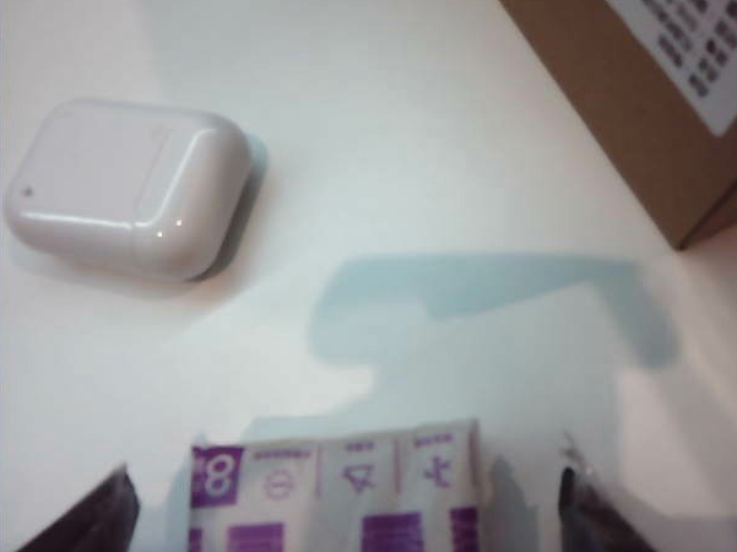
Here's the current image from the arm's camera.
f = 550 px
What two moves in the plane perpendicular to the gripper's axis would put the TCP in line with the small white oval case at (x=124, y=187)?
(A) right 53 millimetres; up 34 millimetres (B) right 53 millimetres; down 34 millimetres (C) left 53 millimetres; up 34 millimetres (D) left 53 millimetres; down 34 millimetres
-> C
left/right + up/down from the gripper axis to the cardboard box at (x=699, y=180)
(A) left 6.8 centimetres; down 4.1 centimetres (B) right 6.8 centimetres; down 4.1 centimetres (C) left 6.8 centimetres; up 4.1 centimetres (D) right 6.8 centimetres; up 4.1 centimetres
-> D
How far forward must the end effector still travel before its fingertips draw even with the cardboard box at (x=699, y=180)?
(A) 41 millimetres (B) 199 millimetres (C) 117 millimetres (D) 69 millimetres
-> A
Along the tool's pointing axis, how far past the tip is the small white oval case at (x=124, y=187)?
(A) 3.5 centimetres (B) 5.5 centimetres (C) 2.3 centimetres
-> B
